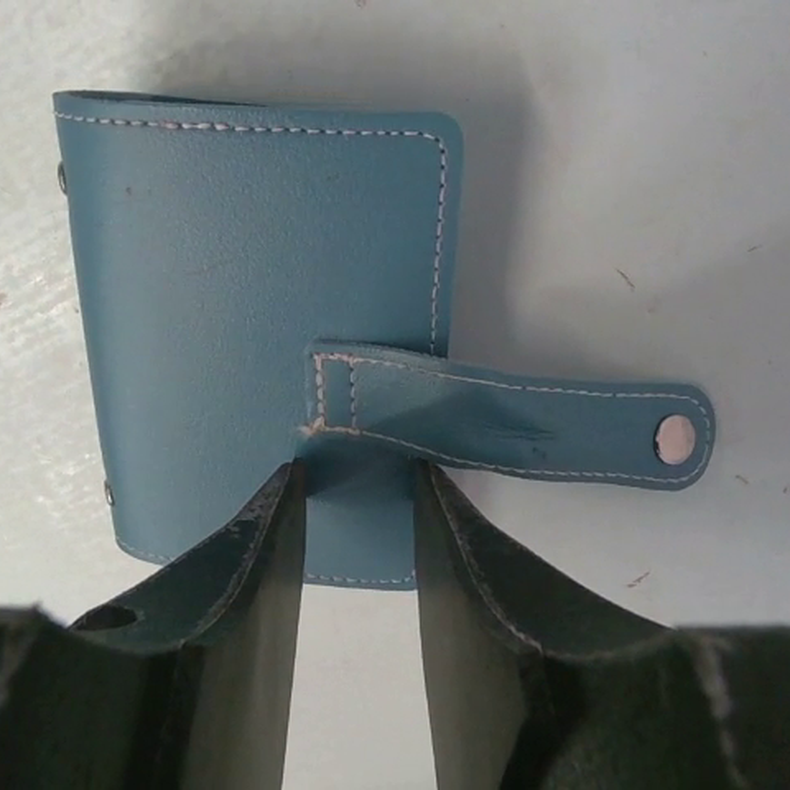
[request] How far does the hand need to go straight ahead to be even with the card holder at (239, 262)? Round it. Say it as you would aloud.
[reply] two centimetres
[request] What distance lies between the silver snap at (673, 436) and the tips of the gripper? Round it. Say it as you would aloud.
[reply] six centimetres
[request] With a tolerance of 2 centimetres, is the gripper pointed at the card holder at (239, 262)?
[reply] no
